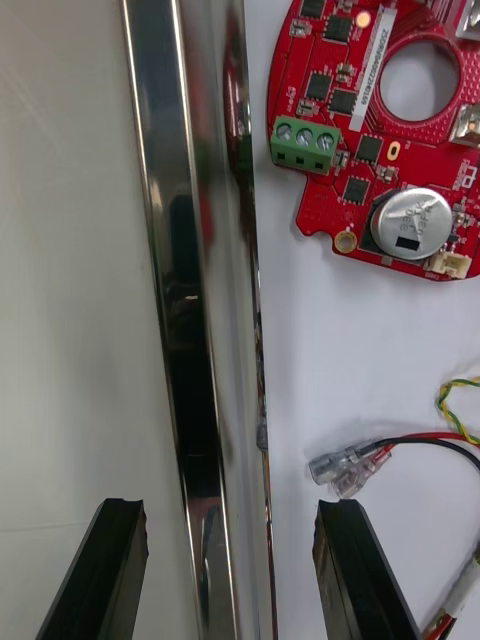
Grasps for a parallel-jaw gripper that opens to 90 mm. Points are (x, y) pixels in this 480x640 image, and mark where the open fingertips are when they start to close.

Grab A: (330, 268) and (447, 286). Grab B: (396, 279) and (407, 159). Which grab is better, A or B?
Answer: B

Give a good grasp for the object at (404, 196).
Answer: [[384, 294], [420, 141]]

